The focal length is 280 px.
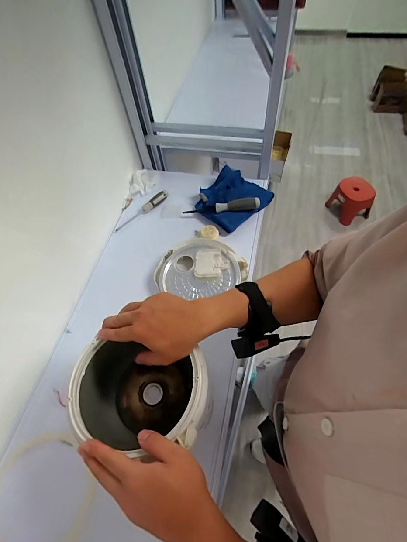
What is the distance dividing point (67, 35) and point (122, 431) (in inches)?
31.64

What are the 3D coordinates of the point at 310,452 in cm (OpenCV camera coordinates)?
(11.5, 19.6, 30.5)

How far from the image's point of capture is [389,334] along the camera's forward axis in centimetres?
23.8

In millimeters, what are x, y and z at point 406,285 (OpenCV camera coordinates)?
(177, 12, 246)

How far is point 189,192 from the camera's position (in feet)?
2.861

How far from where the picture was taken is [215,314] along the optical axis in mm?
388

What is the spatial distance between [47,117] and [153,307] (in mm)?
662

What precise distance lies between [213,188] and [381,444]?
738 mm

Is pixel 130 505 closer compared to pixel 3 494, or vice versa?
pixel 130 505

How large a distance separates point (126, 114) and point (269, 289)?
688 millimetres

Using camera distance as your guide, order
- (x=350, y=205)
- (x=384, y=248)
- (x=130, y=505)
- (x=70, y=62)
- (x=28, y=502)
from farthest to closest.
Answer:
(x=350, y=205)
(x=70, y=62)
(x=28, y=502)
(x=130, y=505)
(x=384, y=248)

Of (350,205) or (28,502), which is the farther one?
(350,205)

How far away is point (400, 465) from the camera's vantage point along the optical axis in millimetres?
197

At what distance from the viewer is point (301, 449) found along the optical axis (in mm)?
326

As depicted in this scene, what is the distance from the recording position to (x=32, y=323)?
2.444 ft

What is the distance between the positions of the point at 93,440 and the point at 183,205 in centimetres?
65.4

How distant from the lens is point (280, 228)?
208.2cm

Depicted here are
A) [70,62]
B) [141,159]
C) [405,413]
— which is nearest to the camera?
[405,413]

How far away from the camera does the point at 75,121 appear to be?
772 millimetres

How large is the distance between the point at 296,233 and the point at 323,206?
0.282 m

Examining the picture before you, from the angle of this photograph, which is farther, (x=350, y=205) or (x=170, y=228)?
(x=350, y=205)

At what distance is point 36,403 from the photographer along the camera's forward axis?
26.46 inches

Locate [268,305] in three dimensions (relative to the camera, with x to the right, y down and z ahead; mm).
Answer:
(96, 50, 417)
